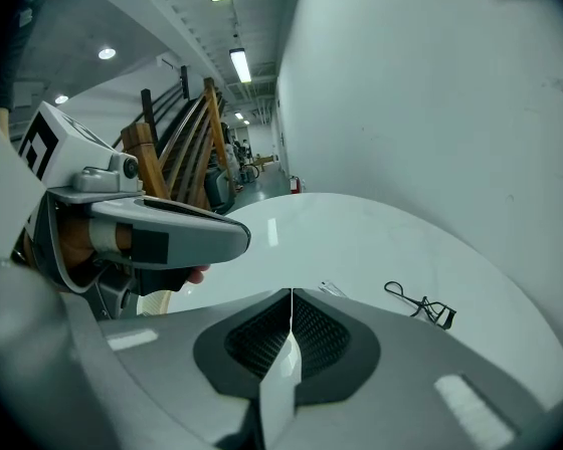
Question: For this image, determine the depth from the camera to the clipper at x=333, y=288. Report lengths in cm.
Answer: Somewhere near 20.3 cm.

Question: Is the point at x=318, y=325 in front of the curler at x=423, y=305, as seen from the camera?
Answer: Yes

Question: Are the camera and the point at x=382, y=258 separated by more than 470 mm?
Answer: No

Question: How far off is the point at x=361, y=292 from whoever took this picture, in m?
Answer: It's 0.188 m away.

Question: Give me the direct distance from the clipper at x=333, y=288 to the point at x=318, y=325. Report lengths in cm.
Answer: Close to 14.1 cm.

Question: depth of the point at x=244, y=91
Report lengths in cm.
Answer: Depth: 275.8 cm.

